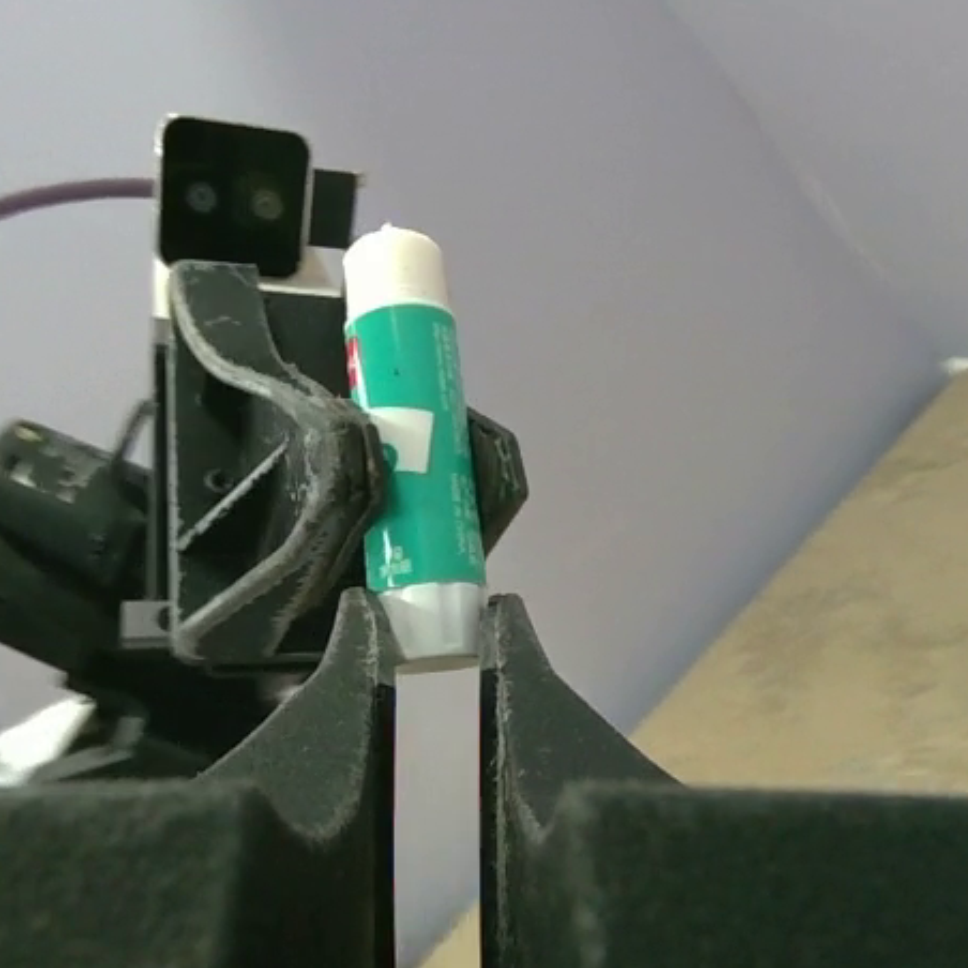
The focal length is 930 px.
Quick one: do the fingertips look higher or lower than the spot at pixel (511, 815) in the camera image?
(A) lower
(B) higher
(B) higher
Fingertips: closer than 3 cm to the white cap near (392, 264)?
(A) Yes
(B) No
(B) No
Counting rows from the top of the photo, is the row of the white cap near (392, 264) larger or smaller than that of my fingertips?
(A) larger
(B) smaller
(B) smaller
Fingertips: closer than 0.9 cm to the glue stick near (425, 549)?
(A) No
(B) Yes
(A) No
